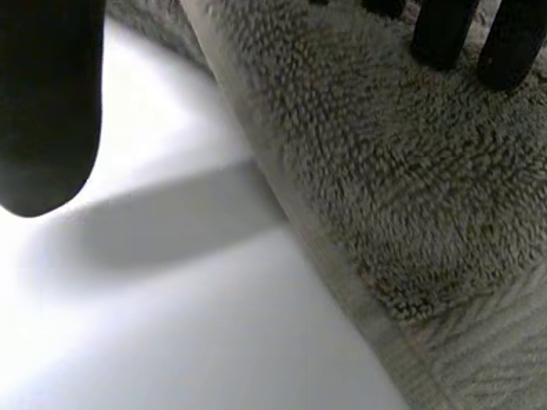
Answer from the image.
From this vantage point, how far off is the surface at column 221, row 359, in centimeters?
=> I'd estimate 17.6 centimeters.
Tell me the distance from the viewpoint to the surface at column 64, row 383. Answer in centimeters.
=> It's roughly 16.9 centimeters from the lens.
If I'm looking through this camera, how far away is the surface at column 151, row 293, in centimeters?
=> I'd estimate 18.6 centimeters.
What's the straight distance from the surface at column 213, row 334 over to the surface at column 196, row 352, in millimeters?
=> Somewhere around 7 millimeters.
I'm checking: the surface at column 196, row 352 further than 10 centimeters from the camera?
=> Yes
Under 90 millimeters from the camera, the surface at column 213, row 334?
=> No
